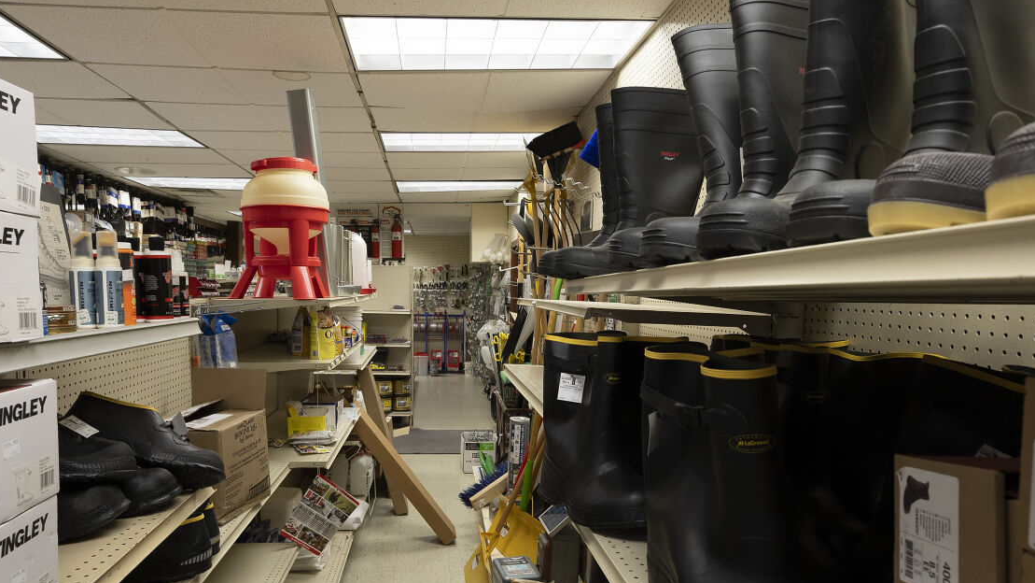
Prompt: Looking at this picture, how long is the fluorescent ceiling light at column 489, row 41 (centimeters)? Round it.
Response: ~123 centimeters.

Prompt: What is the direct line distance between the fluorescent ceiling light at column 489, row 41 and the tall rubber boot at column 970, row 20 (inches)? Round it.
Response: ~105 inches.

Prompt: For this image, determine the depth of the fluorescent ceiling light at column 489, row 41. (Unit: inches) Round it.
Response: ~126 inches.

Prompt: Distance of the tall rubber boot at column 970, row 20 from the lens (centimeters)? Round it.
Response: ~76 centimeters.

